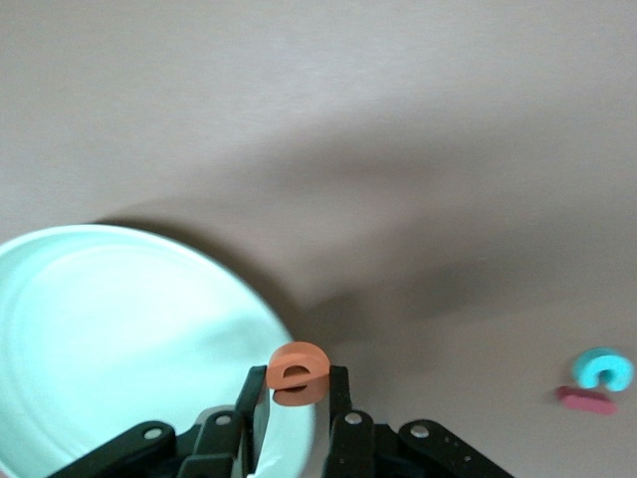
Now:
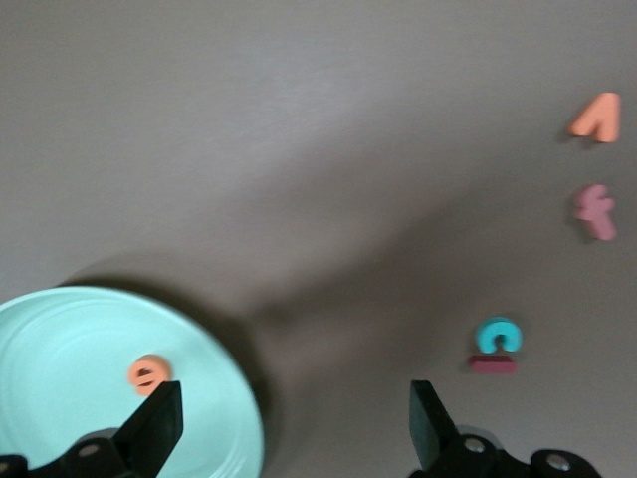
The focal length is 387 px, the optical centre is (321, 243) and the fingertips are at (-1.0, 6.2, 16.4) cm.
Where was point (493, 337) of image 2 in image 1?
[598, 372]
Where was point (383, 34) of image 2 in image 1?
out of view
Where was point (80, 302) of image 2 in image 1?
[106, 246]
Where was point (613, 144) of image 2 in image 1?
out of view
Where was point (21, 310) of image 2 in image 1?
[39, 246]
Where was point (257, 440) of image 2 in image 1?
[302, 437]
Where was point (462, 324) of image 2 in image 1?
[557, 350]
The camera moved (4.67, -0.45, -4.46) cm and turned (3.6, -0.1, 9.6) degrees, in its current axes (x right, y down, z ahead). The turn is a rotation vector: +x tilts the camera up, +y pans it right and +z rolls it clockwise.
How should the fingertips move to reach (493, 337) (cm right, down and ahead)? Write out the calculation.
Match in image 1: (598, 372)
Lens distortion: small
With the camera's turn undone = (598, 372) rotated by (-3.6, 0.1, -9.6) degrees = (624, 350)
Disparity in x = 624 - 493 = 131 px
Pixels from centre = 624 - 321 = 303 px
Depth = (focal length * move right - pixels from centre * move ahead) / disparity = (387 * 4.67 - 303 * (-4.46)) / 131 = (1807.29 - (-1351.38)) / 131 = 3158.67 / 131 = 24.1 cm
Right of the camera = (x - centre x) * depth / focal length = (493 - 321) * 24.1 / 387 = 10.7 cm
Down from the camera = (y - centre y) * depth / focal length = (337 - 243) * 24.1 / 387 = 5.9 cm
From the fingertips = (right, down, depth) - fingertips = (10.7, 5.9, 24.1) - (-1.0, 6.2, 16.4) = (11.7, -0.3, 7.7) cm
Is that point where the fingertips would close? no
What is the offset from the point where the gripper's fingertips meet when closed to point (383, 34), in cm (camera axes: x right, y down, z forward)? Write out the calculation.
Match in image 1: out of view, so can't triangulate
Depth ~ 20.3 cm
Right of the camera = (x - centre x) * depth / focal length = (383 - 321) * 20.3 / 387 = 3.3 cm
Down from the camera = (y - centre y) * depth / focal length = (34 - 243) * 20.3 / 387 = -11.0 cm
From the fingertips = (right, down, depth) - fingertips = (3.3, -11.0, 20.3) - (-1.0, 6.2, 16.4) = (4.3, -17.2, 3.9) cm
Is that point where the fingertips would close? no
